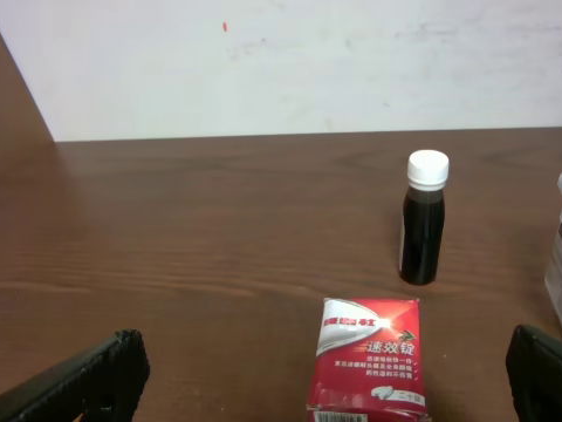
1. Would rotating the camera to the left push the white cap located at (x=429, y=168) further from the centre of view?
yes
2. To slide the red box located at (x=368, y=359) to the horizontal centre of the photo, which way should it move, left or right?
left
